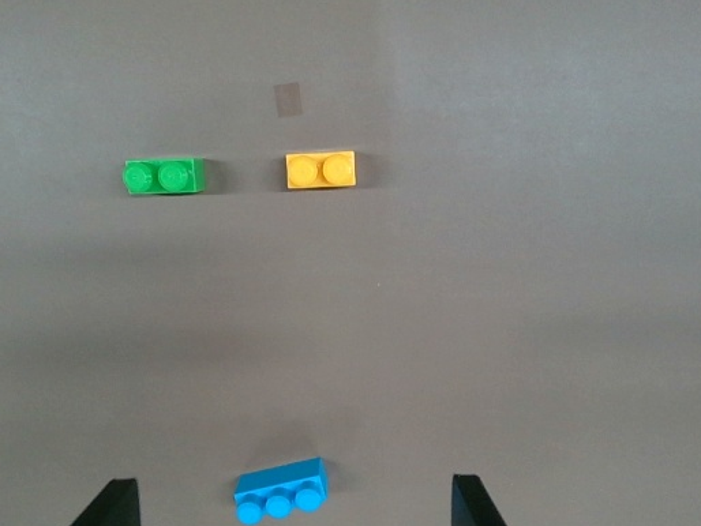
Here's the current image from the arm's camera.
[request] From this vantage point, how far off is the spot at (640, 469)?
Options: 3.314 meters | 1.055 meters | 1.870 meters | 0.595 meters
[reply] 0.595 meters
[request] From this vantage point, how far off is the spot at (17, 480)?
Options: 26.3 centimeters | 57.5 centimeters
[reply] 57.5 centimeters
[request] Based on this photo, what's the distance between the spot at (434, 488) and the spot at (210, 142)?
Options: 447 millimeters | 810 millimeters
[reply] 447 millimeters
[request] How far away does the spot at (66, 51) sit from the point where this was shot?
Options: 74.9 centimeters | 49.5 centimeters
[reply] 49.5 centimeters
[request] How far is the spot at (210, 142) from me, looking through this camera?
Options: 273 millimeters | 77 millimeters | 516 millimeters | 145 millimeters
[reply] 516 millimeters
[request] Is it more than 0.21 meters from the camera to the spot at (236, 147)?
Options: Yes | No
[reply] Yes
